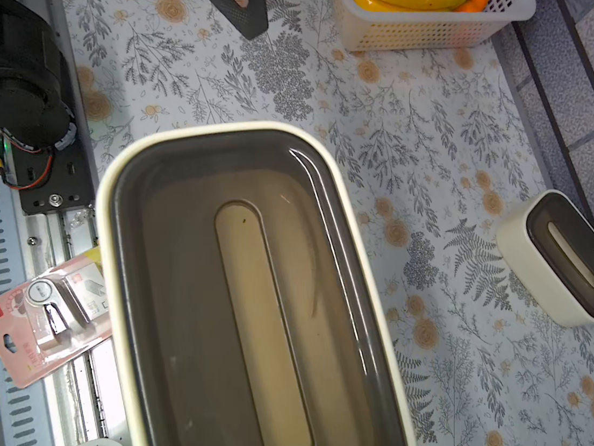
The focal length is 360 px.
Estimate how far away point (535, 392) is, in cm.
56.8
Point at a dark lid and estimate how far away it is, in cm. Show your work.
Pixel: (257, 348)
Opposite edges: (137, 379), (377, 328)
Span in pixels = √((377 - 137)² + (379 - 328)²) = 245 px
Real span ≈ 11.4 cm
Distance from the camera = focal length × real span / span in pixels = 360 × 11.4 / 245 = 16.8 cm
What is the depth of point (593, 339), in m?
0.623
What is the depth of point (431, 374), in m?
0.523
